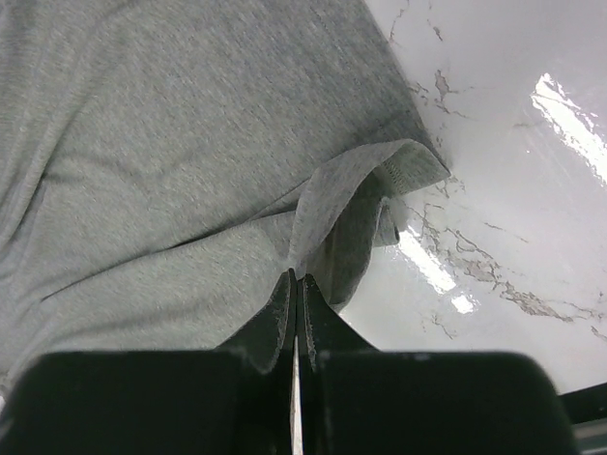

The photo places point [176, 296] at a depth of 31 centimetres.
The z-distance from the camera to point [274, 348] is 8 centimetres.
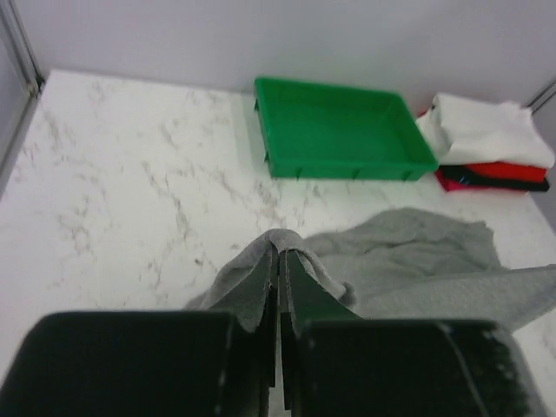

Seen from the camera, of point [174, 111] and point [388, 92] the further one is point [388, 92].
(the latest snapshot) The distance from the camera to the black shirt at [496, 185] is 75 centimetres.
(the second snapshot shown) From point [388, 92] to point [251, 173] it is 42 centimetres.
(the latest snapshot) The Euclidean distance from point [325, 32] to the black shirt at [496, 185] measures 50 centimetres.
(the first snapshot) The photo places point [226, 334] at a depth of 31 centimetres.
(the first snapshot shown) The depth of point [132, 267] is 32 centimetres.
